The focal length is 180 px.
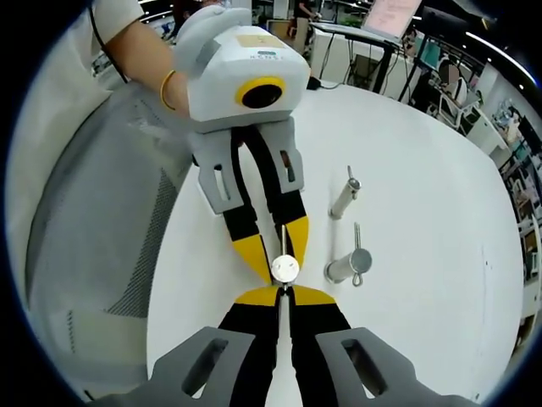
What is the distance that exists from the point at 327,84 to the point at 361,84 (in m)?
2.04

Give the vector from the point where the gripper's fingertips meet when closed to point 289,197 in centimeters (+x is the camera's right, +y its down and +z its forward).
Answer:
(0.4, -7.0, 1.3)

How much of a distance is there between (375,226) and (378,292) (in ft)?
0.27

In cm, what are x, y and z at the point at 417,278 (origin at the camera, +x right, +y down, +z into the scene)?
(17.9, 9.2, 16.8)

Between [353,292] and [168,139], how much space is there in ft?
1.06

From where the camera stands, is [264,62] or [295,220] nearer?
[264,62]

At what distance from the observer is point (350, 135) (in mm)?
279

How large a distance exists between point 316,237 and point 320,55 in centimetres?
199.7

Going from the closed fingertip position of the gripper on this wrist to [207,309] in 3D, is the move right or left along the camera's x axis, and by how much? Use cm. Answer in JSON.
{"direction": "left", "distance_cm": 7.8}

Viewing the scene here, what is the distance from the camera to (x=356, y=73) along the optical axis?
1.62m

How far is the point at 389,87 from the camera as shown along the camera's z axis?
1310 mm

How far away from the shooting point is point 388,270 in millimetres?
176

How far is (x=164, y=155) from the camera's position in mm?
226

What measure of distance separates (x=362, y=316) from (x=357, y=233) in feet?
0.33

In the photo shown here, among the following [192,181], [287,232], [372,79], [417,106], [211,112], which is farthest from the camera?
[372,79]

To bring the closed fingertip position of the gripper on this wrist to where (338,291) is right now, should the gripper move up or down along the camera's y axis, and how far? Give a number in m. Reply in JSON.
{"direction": "down", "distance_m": 0.026}

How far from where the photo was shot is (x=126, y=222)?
17.8cm

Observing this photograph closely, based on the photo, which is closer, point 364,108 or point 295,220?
point 295,220

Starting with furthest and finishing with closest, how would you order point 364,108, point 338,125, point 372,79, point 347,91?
1. point 372,79
2. point 347,91
3. point 364,108
4. point 338,125

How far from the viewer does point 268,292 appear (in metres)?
0.09

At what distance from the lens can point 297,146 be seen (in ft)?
0.85

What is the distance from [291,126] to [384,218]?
166 mm

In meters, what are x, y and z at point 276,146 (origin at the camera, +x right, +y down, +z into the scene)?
(-0.002, -0.048, 0.134)

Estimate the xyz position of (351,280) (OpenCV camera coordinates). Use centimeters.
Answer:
(7.8, 7.8, 17.2)

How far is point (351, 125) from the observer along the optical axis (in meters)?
0.29

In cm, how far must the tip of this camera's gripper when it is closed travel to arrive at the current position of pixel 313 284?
5.6

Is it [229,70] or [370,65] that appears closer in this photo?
[229,70]
